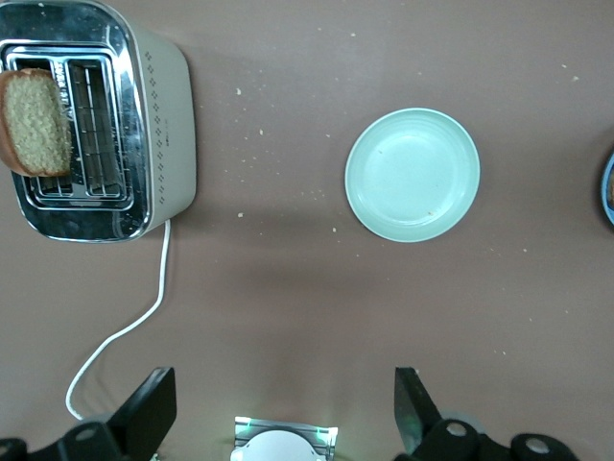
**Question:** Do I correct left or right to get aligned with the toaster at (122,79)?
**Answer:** left

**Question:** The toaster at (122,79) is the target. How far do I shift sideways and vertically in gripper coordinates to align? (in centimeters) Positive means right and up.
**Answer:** (-17.9, 19.9)

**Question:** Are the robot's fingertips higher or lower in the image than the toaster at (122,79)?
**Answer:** lower

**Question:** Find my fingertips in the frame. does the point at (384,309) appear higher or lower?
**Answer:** higher

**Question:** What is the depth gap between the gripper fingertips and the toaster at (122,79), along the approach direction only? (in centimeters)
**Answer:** 22.4

